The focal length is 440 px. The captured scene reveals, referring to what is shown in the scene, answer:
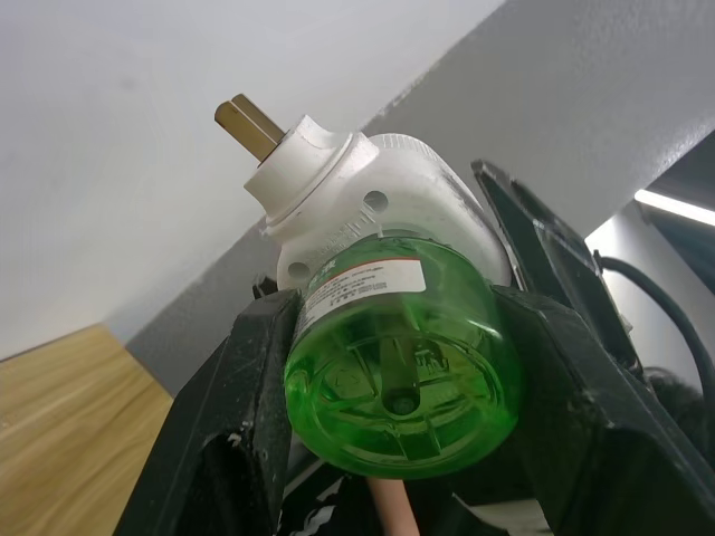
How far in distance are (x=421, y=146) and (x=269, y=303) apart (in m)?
0.06

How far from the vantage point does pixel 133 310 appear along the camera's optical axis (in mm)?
609

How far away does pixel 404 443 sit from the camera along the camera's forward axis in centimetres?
8.4

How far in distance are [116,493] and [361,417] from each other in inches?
14.96

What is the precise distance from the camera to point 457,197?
0.339ft

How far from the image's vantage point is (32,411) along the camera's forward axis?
35.9 centimetres

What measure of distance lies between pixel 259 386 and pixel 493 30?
2.206 ft

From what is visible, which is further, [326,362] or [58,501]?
[58,501]

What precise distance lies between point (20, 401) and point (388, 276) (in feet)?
1.33

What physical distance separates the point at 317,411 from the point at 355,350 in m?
0.02

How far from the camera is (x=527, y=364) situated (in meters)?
0.08

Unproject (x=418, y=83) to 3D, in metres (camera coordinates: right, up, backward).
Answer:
(0.091, 0.247, -0.615)

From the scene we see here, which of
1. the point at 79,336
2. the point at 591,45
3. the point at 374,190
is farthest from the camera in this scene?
the point at 591,45

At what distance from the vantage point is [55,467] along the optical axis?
0.34 metres

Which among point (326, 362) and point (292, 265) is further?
point (292, 265)

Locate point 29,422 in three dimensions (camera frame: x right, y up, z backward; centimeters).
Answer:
(-25.4, -12.8, -34.8)

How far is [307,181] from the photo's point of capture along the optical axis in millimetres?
102

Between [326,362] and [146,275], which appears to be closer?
[326,362]

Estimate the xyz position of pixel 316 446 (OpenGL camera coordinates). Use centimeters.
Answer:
(-0.7, -3.5, -8.5)

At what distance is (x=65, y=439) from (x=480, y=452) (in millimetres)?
397

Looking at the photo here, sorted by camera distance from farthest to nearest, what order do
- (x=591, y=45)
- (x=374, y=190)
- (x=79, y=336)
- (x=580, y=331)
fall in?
(x=591, y=45), (x=79, y=336), (x=374, y=190), (x=580, y=331)

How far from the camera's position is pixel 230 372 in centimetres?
6.8

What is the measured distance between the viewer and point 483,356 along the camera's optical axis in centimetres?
7.2
